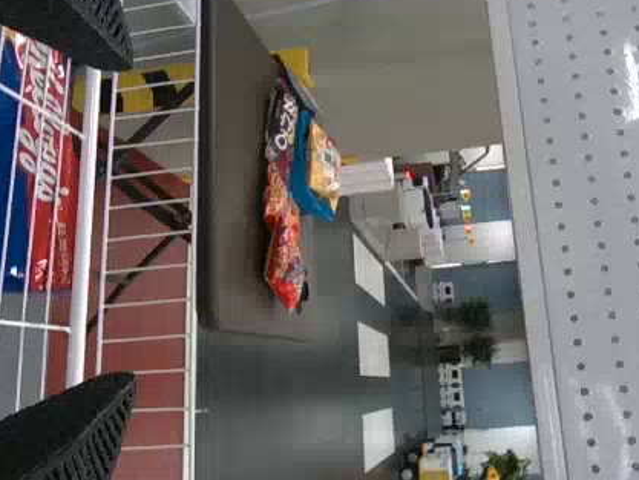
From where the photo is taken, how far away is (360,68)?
1794mm

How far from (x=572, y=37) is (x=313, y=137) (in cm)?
121.3

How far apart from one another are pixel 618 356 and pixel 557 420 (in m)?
0.059

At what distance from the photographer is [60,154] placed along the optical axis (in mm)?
509

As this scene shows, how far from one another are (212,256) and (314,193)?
525 mm

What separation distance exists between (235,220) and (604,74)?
3.179ft

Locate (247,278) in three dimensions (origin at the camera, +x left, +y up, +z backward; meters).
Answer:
(0.153, -0.082, -1.327)

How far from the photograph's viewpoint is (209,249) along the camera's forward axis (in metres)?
1.194

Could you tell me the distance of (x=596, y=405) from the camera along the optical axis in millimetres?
380

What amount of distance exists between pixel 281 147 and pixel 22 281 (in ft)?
3.583

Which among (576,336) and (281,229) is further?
(281,229)

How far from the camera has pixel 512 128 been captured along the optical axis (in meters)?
0.431

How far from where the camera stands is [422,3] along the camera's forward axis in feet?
5.704

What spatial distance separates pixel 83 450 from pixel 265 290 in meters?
1.295

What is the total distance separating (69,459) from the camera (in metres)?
0.132

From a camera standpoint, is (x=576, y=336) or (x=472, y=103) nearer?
(x=576, y=336)

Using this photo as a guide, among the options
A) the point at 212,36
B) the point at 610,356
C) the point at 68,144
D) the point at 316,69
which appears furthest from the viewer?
the point at 316,69

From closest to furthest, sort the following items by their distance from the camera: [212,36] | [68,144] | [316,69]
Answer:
[68,144] → [212,36] → [316,69]

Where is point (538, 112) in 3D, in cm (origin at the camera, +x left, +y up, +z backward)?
(-16.1, 9.4, -42.8)

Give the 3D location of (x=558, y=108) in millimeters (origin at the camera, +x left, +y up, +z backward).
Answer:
(-175, 97, -426)

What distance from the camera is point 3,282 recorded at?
1.560 feet

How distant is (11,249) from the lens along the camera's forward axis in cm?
47.8

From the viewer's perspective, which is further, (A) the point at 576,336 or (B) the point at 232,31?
(B) the point at 232,31
